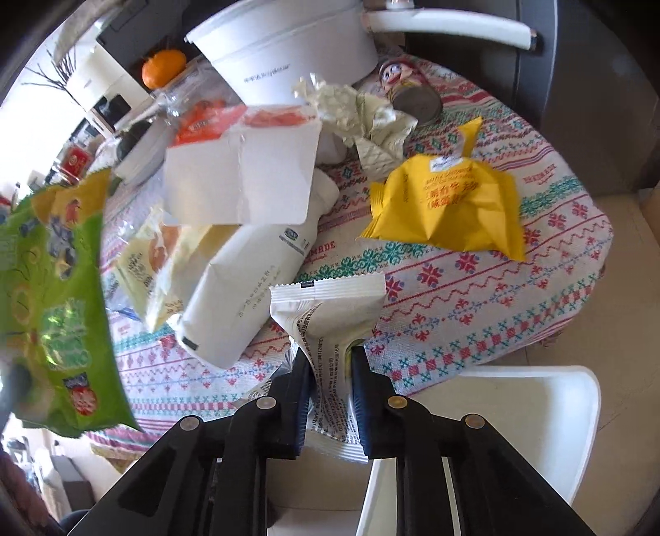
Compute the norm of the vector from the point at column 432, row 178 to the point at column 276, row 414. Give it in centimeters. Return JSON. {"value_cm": 15.2}
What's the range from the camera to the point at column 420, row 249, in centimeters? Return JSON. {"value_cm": 16.8}
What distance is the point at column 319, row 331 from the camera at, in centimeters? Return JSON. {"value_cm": 11.2}
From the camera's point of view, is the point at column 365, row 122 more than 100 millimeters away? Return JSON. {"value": true}
